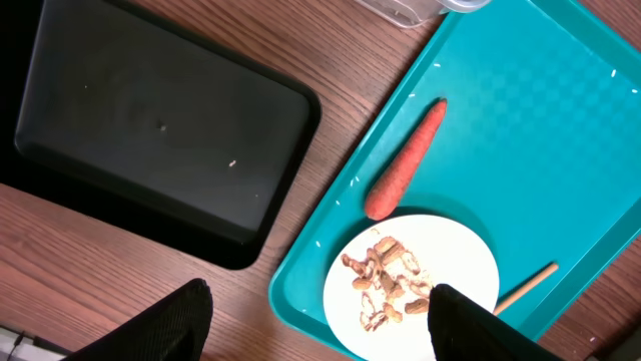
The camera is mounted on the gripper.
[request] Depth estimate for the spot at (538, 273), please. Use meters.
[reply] 0.365 m
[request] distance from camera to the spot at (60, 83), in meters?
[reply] 0.296 m
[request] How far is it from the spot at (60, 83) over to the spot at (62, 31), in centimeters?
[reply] 4.6 cm
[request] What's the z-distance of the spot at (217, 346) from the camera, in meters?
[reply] 0.382 m
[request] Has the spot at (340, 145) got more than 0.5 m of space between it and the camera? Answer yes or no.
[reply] No
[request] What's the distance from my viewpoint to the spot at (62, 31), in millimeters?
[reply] 285 mm
